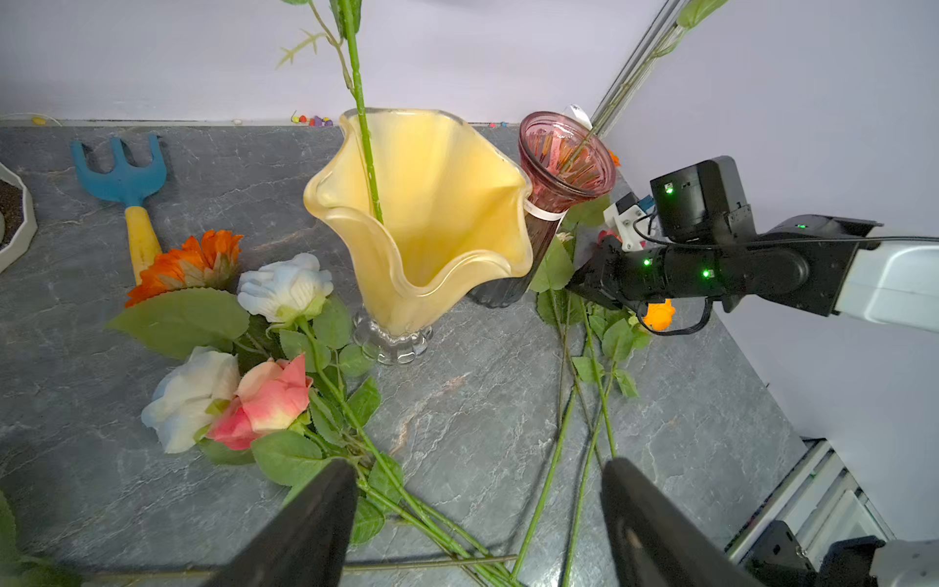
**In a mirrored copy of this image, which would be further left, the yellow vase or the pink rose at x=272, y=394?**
The yellow vase.

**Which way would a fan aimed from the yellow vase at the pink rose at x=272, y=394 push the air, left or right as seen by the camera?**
Left.

